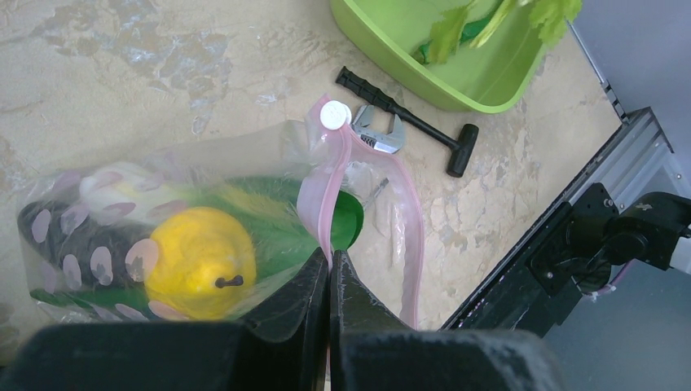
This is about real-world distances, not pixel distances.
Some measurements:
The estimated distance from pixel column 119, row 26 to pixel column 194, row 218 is 9.2 inches.
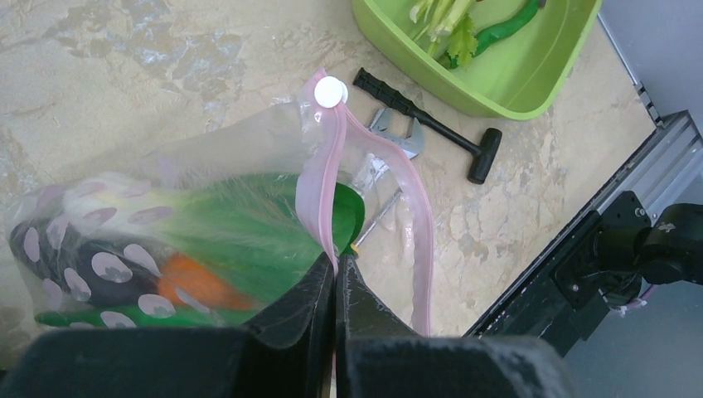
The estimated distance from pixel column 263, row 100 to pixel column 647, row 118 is 23.9 inches.
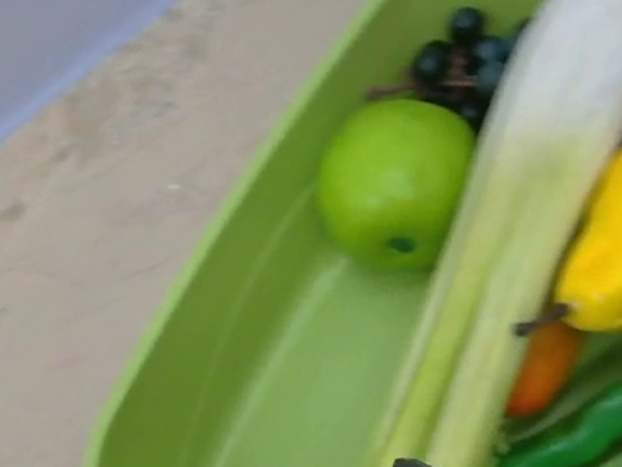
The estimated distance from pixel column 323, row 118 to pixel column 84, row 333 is 8.0 inches.
